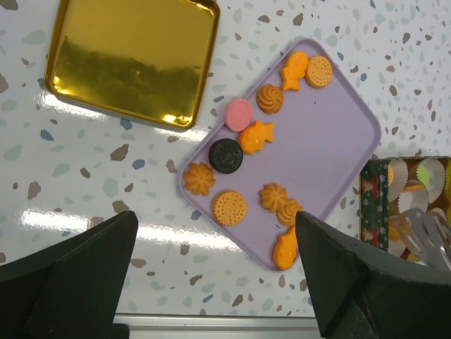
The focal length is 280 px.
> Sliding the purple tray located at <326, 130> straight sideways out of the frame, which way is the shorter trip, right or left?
right
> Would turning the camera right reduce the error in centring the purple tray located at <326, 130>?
yes
